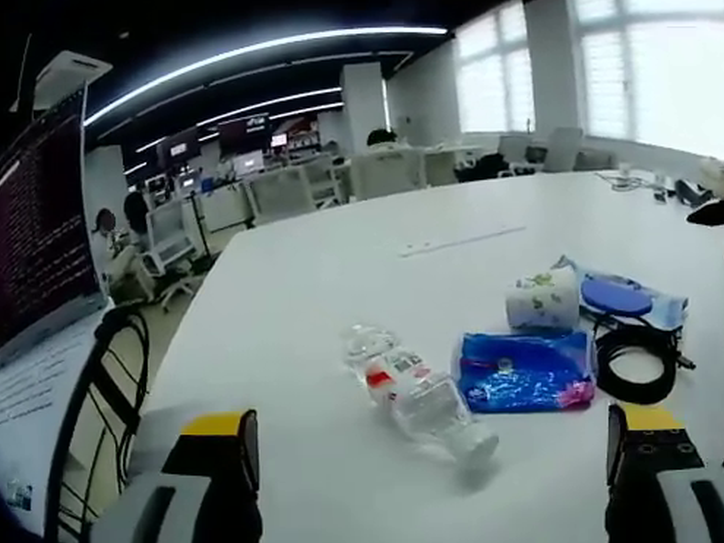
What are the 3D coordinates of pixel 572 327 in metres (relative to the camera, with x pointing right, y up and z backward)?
(0.222, -0.060, -0.272)

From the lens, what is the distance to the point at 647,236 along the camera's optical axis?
1.543 ft

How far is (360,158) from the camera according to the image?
1.982 meters

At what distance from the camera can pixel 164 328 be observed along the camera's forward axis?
87.48 inches

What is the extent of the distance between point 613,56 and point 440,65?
10.873 feet

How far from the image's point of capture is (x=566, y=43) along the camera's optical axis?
187.2 cm

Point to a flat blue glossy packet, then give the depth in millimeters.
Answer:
(521, 371), 254 millimeters

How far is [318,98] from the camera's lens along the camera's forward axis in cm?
576.5

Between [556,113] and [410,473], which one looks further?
[556,113]

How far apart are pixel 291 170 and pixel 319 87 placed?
16.180ft

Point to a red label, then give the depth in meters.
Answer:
[378, 378], 0.240 meters

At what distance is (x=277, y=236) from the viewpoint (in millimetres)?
907

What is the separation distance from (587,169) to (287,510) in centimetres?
271.5

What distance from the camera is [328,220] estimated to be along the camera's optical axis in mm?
956

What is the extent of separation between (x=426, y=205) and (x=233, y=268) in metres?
0.583

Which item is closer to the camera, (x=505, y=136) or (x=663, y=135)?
(x=663, y=135)

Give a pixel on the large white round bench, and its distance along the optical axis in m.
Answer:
(363,286), 0.504 m

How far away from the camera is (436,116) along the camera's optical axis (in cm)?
489.1

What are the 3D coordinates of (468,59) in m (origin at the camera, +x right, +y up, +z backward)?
(1.375, 3.122, -3.547)

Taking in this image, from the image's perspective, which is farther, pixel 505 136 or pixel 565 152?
pixel 505 136
